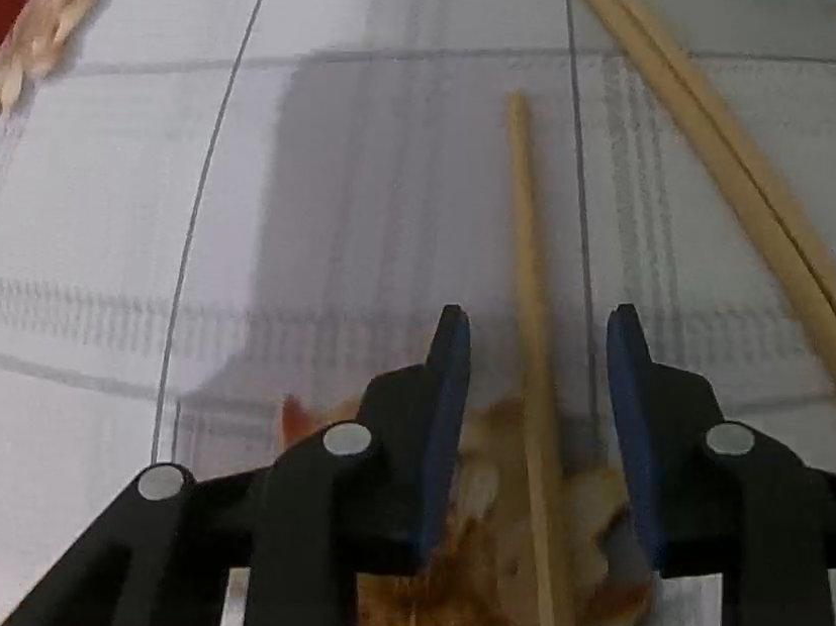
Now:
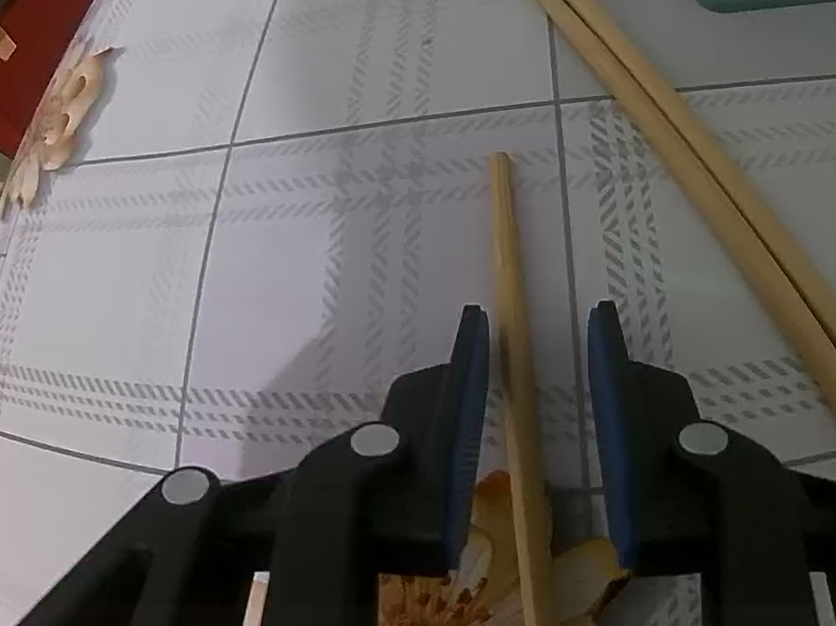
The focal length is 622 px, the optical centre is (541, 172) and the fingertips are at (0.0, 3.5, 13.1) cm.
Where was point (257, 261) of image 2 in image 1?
[261, 174]
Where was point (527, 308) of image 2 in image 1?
[542, 238]
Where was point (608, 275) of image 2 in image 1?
[618, 214]
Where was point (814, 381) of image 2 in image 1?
[809, 335]
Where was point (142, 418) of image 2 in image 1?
[125, 334]
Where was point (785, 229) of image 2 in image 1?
[783, 191]
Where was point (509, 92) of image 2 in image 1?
[526, 38]
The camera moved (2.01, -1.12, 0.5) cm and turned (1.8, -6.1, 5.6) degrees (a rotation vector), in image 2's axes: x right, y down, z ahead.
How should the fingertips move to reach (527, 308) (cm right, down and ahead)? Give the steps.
Same point in image 1: (542, 238)
Lens distortion: small
With the camera's turn undone = (542, 238) rotated by (-1.8, 6.1, -5.6) degrees = (616, 255)
Shift in x = 616 − 527 = 89 px
Pixels from centre = 616 − 541 = 75 px
Depth = (focal length × move right − pixels from centre × move ahead) ÷ shift = (622 × 2.01 − 75 × 0.5) ÷ 89 = (1250.22 − 37.5) ÷ 89 = 1212.72 ÷ 89 = 13.6 cm
Right of the camera = (x − centre x) × depth ÷ focal length = (527 − 541) × 13.6 ÷ 622 = -0.3 cm
Down from the camera = (y − centre y) × depth ÷ focal length = (308 − 172) × 13.6 ÷ 622 = 3.0 cm
Offset = (right, down, depth) − fingertips = (-0.3, 3.0, 13.6) − (0.0, 3.5, 13.1) = (-0.3, -0.5, 0.5) cm
Is that point where the fingertips would close? maybe
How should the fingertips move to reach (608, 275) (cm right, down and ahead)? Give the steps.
Same point in image 1: (618, 214)
Lens distortion: small
With the camera's turn undone = (618, 214) rotated by (-1.8, 6.1, -5.6) degrees = (691, 224)
Shift in x = 691 − 608 = 83 px
Pixels from centre = 691 − 541 = 150 px
Depth = (focal length × move right − pixels from centre × move ahead) ÷ shift = (622 × 2.01 − 150 × 0.5) ÷ 83 = (1250.22 − 75) ÷ 83 = 1175.22 ÷ 83 = 14.2 cm
Right of the camera = (x − centre x) × depth ÷ focal length = (608 − 541) × 14.2 ÷ 622 = 1.5 cm
Down from the camera = (y − centre y) × depth ÷ focal length = (275 − 172) × 14.2 ÷ 622 = 2.4 cm
Offset = (right, down, depth) − fingertips = (1.5, 2.4, 14.2) − (0.0, 3.5, 13.1) = (1.5, -1.1, 1.1) cm
Is that point where the fingertips would close? maybe
